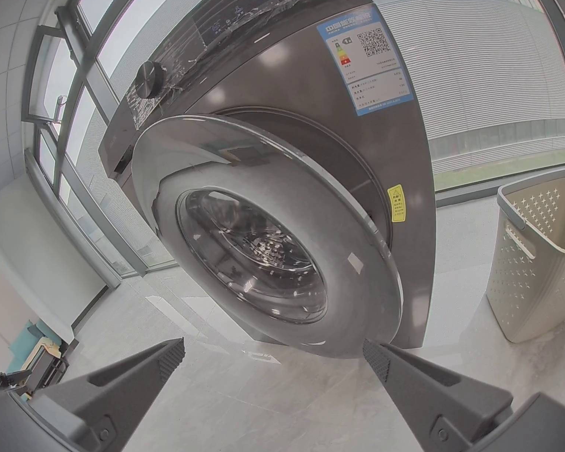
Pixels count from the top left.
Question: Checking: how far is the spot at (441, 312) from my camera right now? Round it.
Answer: 19 inches or so.

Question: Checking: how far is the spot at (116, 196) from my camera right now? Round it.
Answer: 63 inches or so.

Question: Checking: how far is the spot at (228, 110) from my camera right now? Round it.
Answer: 9 inches or so.

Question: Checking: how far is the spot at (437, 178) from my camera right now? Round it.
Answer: 34 inches or so.

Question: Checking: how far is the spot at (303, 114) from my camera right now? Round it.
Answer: 8 inches or so.

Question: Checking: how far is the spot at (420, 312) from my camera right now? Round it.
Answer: 13 inches or so.

